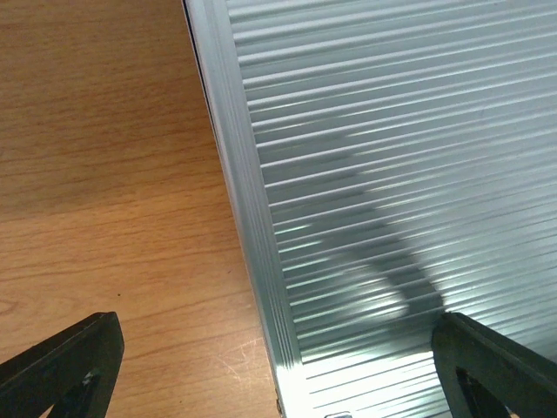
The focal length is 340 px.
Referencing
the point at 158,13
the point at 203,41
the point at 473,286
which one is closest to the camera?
the point at 203,41

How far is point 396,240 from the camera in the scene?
8.9 cm

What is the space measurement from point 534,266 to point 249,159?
3.45 inches

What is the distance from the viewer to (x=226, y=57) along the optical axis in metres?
0.073

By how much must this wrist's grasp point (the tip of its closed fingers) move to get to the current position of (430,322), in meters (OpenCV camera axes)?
(0.043, -0.003, 0.000)

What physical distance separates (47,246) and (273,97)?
0.117 metres

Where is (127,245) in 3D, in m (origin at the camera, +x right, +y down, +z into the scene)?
(-0.061, 0.014, 0.141)

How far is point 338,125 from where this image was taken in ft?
0.266

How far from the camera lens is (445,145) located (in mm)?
85

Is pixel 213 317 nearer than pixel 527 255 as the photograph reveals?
No

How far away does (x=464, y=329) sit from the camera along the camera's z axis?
0.080 metres

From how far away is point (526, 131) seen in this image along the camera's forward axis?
87mm

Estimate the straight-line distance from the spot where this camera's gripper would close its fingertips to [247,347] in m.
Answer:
0.070

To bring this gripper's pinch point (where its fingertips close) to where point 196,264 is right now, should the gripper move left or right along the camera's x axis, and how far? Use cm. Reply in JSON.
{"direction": "left", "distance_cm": 3.5}

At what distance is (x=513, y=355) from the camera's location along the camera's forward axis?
0.216ft

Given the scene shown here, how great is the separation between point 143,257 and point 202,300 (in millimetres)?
31

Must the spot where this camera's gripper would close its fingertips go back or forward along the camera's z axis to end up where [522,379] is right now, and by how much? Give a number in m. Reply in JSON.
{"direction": "back", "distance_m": 0.033}

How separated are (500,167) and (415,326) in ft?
0.159

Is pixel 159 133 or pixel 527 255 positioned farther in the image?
pixel 159 133

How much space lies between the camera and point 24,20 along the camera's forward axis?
122 mm

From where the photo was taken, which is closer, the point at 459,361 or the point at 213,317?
the point at 459,361

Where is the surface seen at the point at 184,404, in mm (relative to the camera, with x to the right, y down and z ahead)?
(-43, 91, 158)

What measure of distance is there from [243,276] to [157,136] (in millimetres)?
69

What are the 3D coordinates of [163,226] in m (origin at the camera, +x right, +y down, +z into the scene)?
(-0.047, 0.007, 0.142)

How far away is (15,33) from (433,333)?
172 millimetres

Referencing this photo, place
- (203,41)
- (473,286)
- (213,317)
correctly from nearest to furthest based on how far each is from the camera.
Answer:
1. (203,41)
2. (473,286)
3. (213,317)

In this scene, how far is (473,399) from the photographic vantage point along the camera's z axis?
79mm
